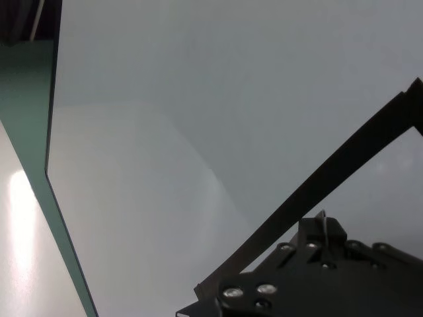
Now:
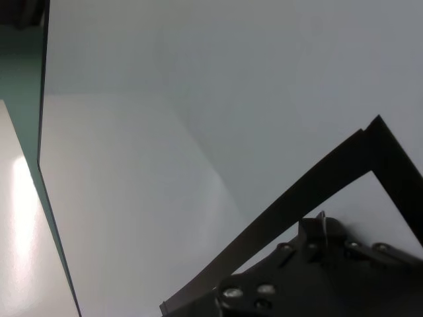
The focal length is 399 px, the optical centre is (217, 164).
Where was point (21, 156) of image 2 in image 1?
[19, 170]
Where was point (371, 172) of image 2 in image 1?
[412, 127]
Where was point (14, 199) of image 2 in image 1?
[17, 210]
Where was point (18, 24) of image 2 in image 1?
[6, 37]
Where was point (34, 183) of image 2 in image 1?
[35, 194]
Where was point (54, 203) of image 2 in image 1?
[67, 207]
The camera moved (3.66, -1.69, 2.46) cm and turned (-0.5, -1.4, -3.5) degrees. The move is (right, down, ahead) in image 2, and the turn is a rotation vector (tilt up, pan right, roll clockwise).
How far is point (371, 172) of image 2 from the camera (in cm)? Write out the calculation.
Match in image 1: (412, 127)
Lens distortion: small
Corrected for the turn = (412, 127) rotated by (0.5, 1.4, 3.5) degrees = (426, 135)
Shift in x = 426 - 371 = 55 px
Pixels from centre = 426 - 217 = 209 px
Depth = (focal length × move right - pixels from centre × move ahead) / shift = (399 × 3.66 - 209 × 2.46) / 55 = (1460.34 - 514.14) / 55 = 946.2 / 55 = 17.2 cm
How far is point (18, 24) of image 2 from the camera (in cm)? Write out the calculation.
Match in image 1: (6, 37)
Lens distortion: small
Corrected for the turn = (6, 37) rotated by (0.5, 1.4, 3.5) degrees = (26, 22)
Shift in x = 26 - 18 = 8 px, too small to triangulate
Estimated depth ≈ 239.8 cm
